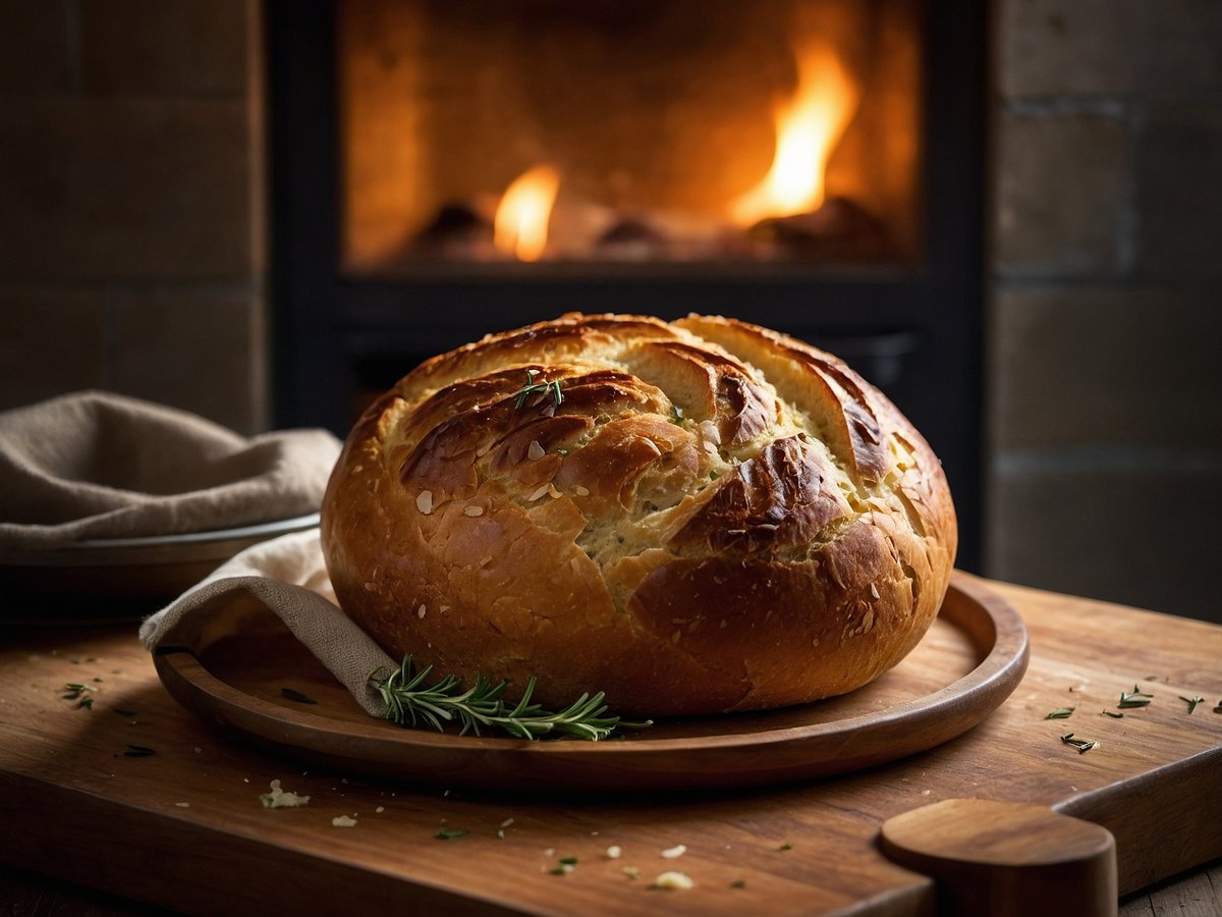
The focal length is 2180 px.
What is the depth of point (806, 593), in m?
0.73
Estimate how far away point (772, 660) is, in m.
0.73
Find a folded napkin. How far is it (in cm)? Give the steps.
Location: (282, 594)
Endpoints: (189, 589), (397, 662)
Span in pixels = √((397 − 189)² + (662 − 589)²) = 220 px
True span ≈ 8.0 cm
Distance = focal length × true span / span in pixels = 2180 × 8.0 / 220 = 79.3 cm
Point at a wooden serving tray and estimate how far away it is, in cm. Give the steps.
Location: (644, 758)
Endpoints: (191, 709), (1010, 691)
Span in pixels = √((1010 − 191)² + (709 − 691)²) = 819 px
True span ≈ 26.7 cm
Distance = focal length × true span / span in pixels = 2180 × 26.7 / 819 = 71.1 cm
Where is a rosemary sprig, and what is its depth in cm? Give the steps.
Location: (487, 707)
Endpoints: (369, 683), (650, 723)
Span in pixels = √((650 − 369)² + (723 − 683)²) = 284 px
True span ≈ 9.4 cm
Distance = focal length × true span / span in pixels = 2180 × 9.4 / 284 = 72.2 cm
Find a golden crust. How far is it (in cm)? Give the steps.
Location: (641, 515)
Endpoints: (328, 500), (953, 534)
Span in pixels = √((953 − 328)² + (534 − 500)²) = 626 px
True span ≈ 21.3 cm
Distance = focal length × true span / span in pixels = 2180 × 21.3 / 626 = 74.2 cm
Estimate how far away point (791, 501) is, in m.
0.73
